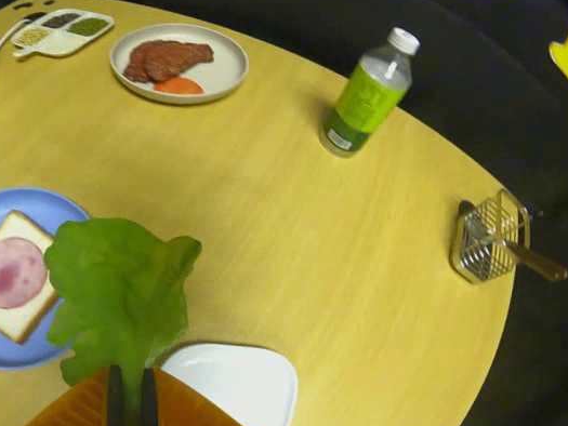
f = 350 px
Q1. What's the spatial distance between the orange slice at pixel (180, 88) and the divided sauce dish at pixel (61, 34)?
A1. about 27.2 cm

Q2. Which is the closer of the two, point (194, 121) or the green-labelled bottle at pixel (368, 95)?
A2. the green-labelled bottle at pixel (368, 95)

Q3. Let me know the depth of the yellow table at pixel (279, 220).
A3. about 39.5 cm

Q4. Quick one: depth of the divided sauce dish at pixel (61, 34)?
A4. about 44.8 cm

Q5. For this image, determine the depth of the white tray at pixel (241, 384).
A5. about 28.9 cm

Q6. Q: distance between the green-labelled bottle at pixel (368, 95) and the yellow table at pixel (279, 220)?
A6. about 19.2 cm

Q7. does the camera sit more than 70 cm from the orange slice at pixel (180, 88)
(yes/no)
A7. no

